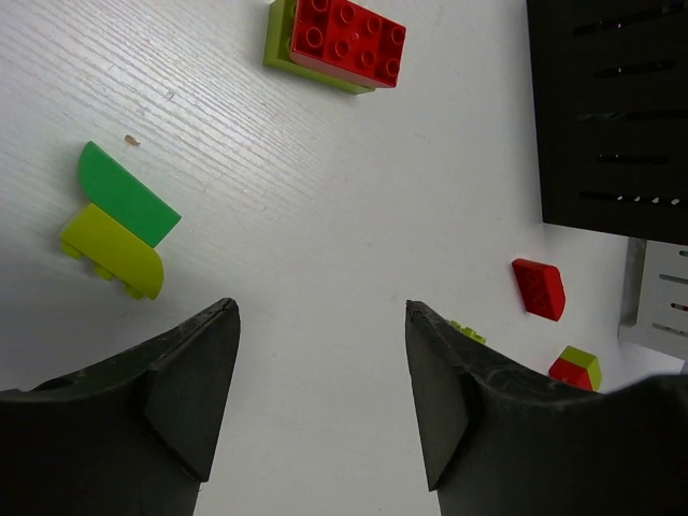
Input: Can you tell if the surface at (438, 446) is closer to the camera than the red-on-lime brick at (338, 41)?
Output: Yes.
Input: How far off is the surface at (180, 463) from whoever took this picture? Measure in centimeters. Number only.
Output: 9.5
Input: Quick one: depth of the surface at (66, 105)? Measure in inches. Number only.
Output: 7.4
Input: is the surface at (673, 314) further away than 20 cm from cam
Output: Yes.
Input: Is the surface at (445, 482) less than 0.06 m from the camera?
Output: No.
